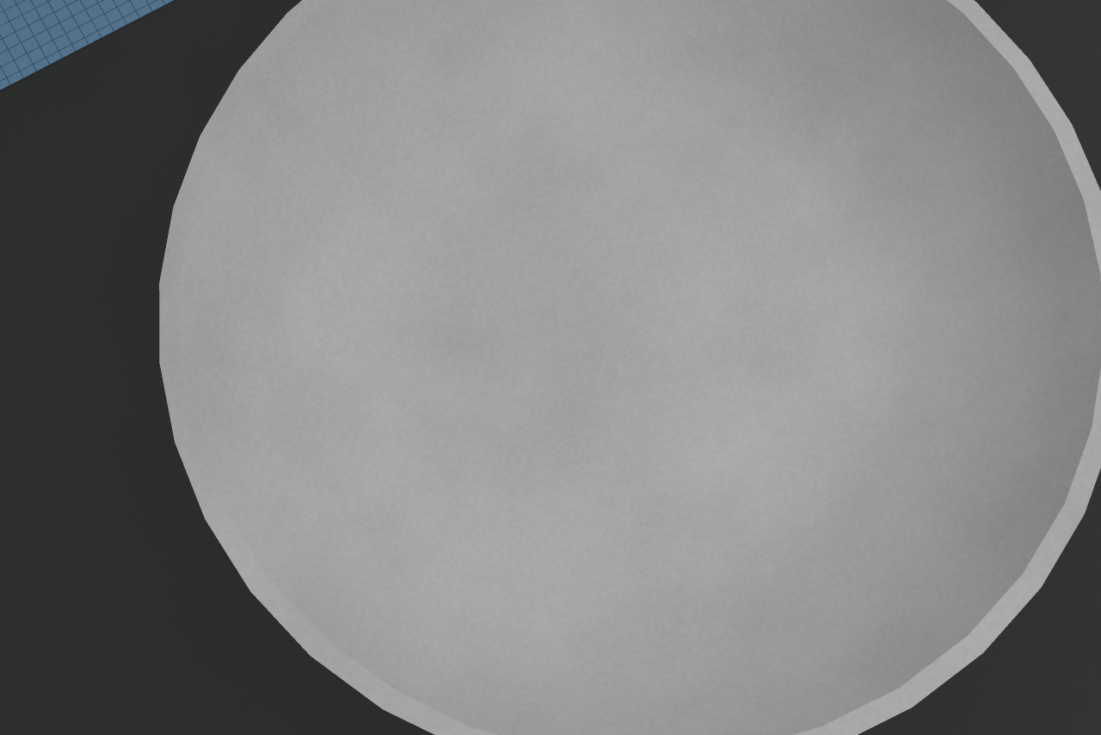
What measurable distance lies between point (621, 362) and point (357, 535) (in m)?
0.052

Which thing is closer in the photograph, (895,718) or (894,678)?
(894,678)

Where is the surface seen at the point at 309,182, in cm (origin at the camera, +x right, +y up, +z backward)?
(-4.0, 3.1, -21.5)

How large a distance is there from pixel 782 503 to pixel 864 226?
50mm

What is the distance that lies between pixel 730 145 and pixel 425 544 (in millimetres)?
87

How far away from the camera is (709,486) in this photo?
0.209m

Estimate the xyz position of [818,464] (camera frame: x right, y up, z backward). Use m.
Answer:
(0.043, -0.016, -0.210)

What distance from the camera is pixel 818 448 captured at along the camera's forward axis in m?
0.211

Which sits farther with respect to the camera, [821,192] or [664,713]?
[821,192]

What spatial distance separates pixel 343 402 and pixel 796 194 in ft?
0.277

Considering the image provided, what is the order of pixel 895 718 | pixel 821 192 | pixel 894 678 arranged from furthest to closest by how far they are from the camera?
pixel 821 192
pixel 895 718
pixel 894 678

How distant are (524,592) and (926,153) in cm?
9.7

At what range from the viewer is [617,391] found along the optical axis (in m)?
0.214

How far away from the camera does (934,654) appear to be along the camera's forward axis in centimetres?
17.9

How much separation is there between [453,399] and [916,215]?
0.082 meters

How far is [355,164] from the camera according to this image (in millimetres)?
220

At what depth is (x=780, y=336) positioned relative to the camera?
0.710ft

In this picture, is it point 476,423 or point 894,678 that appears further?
point 476,423

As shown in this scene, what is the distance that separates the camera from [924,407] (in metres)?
0.208

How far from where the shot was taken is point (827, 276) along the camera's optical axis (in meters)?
0.219

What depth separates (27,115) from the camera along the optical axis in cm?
23.6

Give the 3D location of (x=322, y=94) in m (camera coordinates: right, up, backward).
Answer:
(-0.038, 0.045, -0.215)

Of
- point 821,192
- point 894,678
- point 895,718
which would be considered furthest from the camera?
point 821,192
